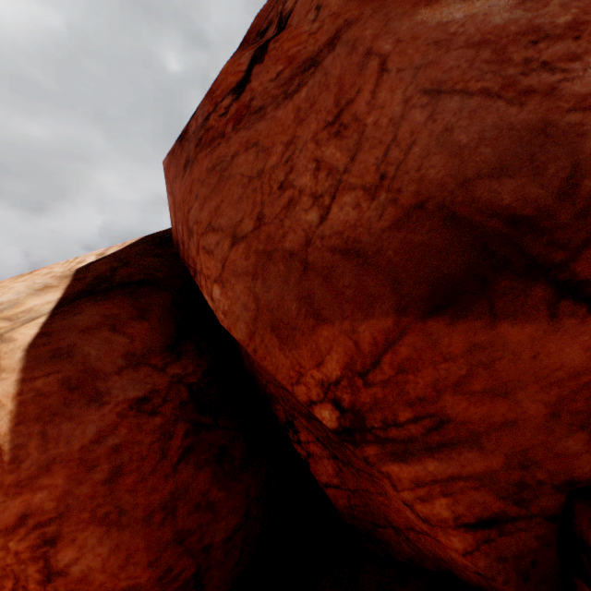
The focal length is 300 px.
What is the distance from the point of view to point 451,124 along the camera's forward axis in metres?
3.32

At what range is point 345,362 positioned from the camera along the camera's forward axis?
4035 mm

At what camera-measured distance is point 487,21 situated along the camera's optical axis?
339 cm

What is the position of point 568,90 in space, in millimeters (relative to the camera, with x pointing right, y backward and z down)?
(2559, -2771, -1918)

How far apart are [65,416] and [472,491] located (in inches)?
255

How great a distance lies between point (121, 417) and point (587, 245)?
694 cm

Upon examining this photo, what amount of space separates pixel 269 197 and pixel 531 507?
569 cm

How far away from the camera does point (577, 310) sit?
113 inches

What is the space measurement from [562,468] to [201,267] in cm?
616

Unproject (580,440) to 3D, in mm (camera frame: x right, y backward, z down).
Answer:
(3197, -3316, 1632)

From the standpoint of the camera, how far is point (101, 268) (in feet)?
23.5

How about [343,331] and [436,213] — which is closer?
[436,213]

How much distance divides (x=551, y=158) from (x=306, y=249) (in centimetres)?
287

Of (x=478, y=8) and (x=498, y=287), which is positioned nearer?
(x=498, y=287)

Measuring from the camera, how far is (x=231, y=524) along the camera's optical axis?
245 inches

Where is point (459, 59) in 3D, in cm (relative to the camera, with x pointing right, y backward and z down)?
(189, -340, -271)

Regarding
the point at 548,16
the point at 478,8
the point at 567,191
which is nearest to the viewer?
the point at 567,191

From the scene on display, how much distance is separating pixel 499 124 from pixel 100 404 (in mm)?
7100

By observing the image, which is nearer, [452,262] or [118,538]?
[452,262]

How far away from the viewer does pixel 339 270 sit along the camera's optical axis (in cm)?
411

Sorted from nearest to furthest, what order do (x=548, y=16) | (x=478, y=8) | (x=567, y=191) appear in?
(x=567, y=191)
(x=548, y=16)
(x=478, y=8)

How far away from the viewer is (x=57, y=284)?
6.64 metres

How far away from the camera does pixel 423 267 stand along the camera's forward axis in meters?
3.47
